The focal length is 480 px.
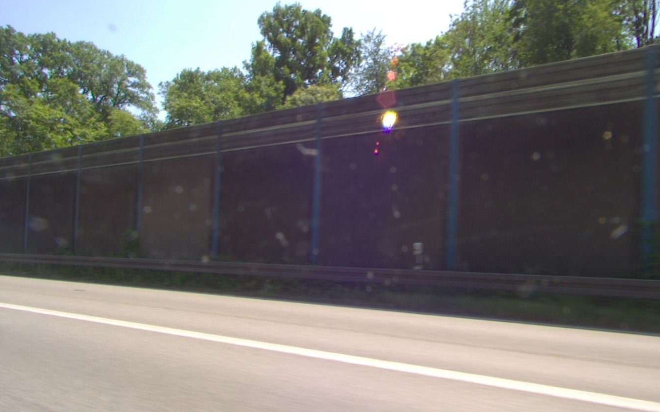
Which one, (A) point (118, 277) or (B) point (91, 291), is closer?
(B) point (91, 291)

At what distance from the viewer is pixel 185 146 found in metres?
17.1

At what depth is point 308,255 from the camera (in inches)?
536

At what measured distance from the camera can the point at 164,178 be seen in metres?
17.4

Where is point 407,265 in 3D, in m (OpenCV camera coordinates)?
(1.92, 1.41, 11.87)

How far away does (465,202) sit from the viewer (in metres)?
11.2

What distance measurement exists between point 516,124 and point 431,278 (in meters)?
3.82

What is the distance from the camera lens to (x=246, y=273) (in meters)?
12.9

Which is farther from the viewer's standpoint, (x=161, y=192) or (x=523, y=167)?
(x=161, y=192)

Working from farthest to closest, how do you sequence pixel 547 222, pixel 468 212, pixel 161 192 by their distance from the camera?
pixel 161 192
pixel 468 212
pixel 547 222

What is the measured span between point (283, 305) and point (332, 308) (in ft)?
3.79

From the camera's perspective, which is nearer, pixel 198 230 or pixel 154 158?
pixel 198 230

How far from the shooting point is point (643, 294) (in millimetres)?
7877

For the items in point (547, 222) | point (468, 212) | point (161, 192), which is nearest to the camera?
point (547, 222)

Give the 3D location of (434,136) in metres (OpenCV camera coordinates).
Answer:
(2.55, -1.61, 11.74)

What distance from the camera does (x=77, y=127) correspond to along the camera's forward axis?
167ft

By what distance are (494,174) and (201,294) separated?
25.0ft

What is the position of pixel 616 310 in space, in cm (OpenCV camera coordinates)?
(513, 179, 835)

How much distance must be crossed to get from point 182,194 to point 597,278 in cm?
1288

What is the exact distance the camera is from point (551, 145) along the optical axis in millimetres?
10179

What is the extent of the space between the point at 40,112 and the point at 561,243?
49026mm

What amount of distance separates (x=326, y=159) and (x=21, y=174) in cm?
1723

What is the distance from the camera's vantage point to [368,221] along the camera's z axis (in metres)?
12.5
